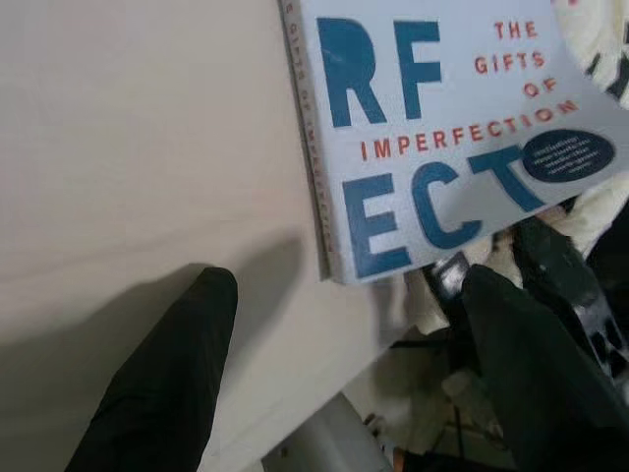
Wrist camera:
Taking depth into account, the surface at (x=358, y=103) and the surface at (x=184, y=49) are 5.2 cm apart.
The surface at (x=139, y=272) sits 9.2 cm from the camera.
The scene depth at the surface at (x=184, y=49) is 8.9 cm.
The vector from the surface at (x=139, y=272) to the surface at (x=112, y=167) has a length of 2.4 cm.
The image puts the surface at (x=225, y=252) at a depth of 10.8 cm.
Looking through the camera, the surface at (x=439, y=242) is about 14.7 cm away.
